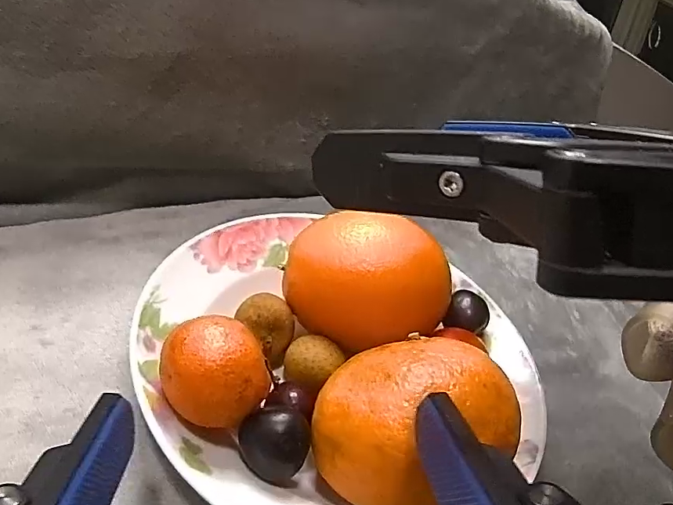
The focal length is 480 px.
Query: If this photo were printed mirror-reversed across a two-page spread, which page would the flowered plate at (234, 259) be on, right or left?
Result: right
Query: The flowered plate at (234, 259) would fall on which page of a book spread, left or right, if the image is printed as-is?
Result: left
